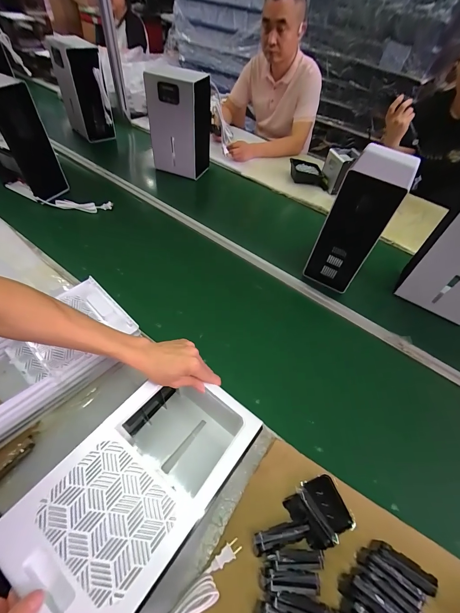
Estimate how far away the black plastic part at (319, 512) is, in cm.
47.9
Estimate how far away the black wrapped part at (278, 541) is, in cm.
45.4
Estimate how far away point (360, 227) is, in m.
0.72
